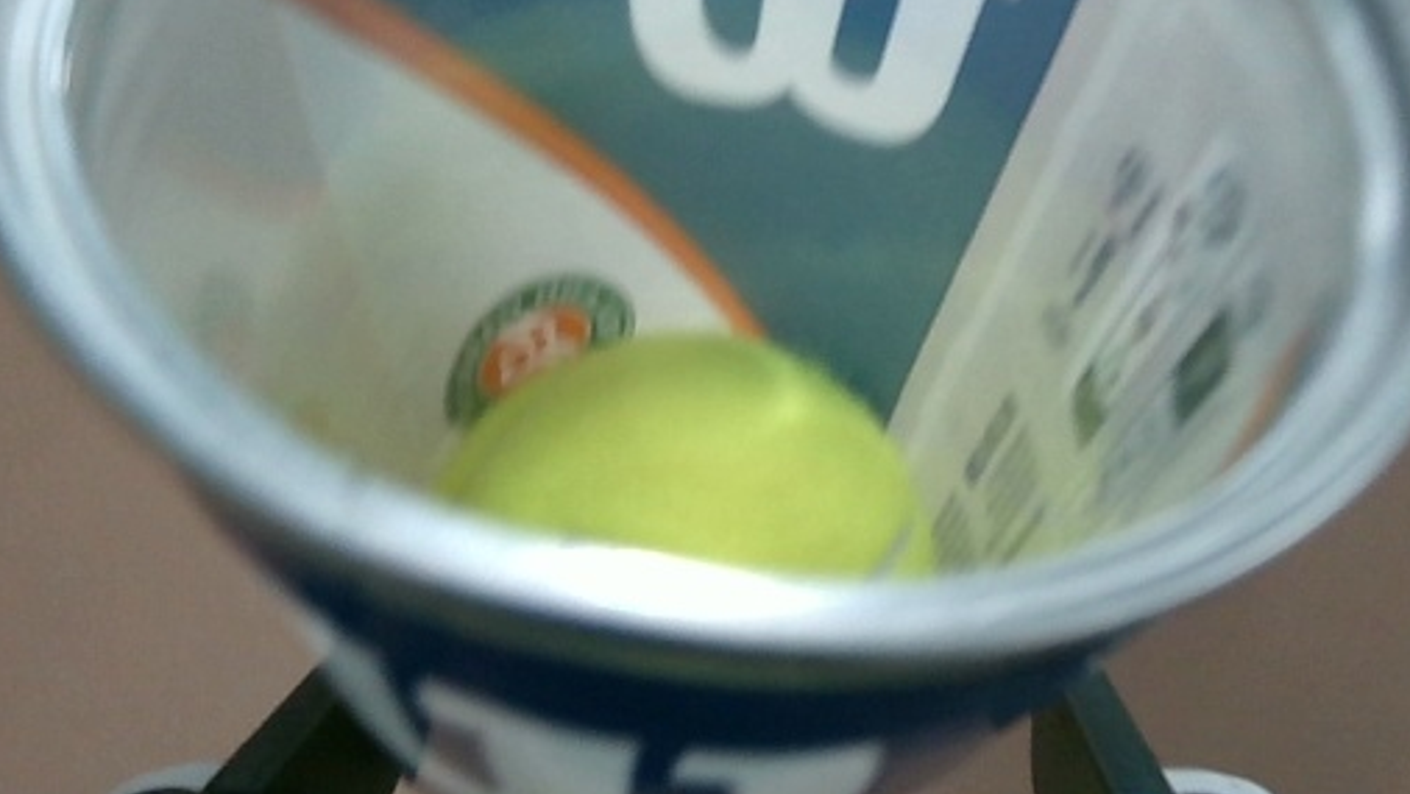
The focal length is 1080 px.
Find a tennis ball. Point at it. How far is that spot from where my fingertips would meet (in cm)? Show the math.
Where the fingertips would meet: pixel (715, 704), depth: about 16.4 cm
Tennis ball: pixel (714, 449), depth: about 14.5 cm
Ahead = object depth - fingertip depth = 14.5 - 16.4 = -1.9 cm
Right of the fingertips: about 0.1 cm
Down from the fingertips: about -4.2 cm
Total distance = sqrt(ahead^2 + right^2 + down^2) = sqrt((-1.9)^2 + 0.1^2 + (-4.2)^2) = 4.6 cm
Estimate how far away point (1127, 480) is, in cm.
10.8
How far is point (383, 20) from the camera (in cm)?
11.9
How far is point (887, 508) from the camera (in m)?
0.15
